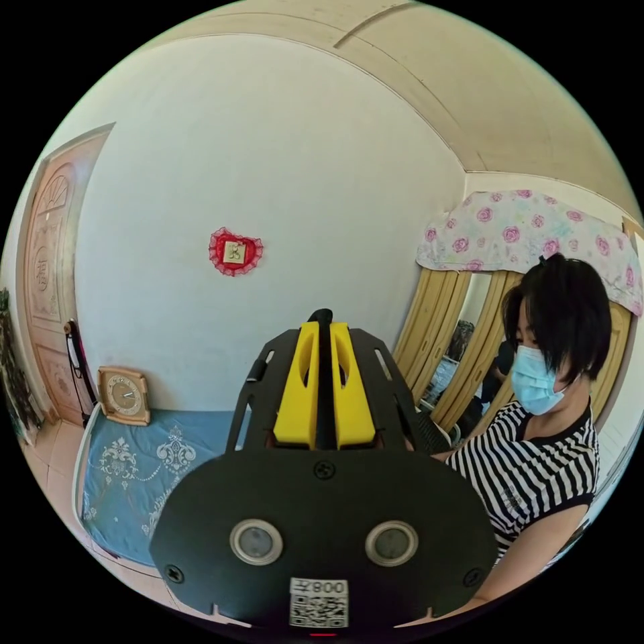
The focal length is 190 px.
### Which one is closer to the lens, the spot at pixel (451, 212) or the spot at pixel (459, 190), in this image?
The spot at pixel (451, 212) is nearer the lens.

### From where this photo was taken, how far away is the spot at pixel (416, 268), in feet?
That's 6.7 feet.

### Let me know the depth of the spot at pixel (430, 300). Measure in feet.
Around 6.2 feet.

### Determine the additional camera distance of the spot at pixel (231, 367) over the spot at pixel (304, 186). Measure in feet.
Approximately 0.9 feet.

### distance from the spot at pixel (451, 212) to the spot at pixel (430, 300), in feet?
Around 3.6 feet.

